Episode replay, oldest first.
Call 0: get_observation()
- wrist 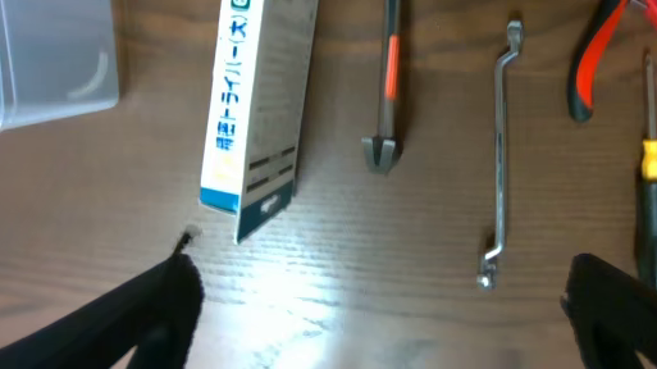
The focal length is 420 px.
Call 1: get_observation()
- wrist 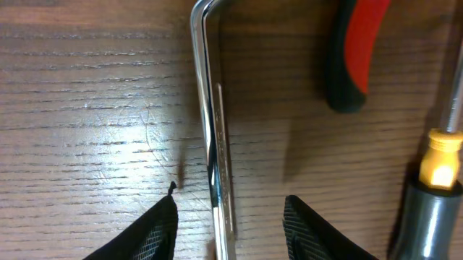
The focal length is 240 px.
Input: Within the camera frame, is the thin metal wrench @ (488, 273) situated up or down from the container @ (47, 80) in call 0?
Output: down
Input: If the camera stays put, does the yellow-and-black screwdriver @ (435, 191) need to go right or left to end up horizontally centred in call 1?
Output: left
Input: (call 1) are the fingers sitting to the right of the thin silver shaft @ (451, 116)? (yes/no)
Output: no
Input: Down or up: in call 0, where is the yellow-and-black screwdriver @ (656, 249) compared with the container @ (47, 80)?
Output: down
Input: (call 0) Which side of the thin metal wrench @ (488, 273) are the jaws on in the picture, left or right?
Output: left
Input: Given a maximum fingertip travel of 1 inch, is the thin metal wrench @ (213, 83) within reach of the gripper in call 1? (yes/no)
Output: no
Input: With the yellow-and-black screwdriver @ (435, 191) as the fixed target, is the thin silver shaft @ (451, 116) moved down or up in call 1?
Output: down
